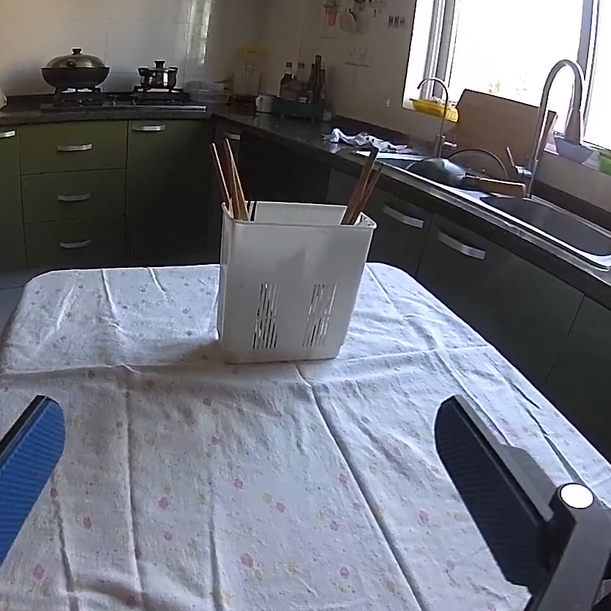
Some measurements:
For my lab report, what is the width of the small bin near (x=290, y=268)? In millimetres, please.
about 141 mm
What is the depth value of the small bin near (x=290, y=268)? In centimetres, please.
about 42.5 cm
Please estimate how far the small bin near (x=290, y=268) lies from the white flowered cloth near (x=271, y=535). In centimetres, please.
about 23.9 cm
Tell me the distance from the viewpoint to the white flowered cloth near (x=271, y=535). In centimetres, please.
about 28.6 cm
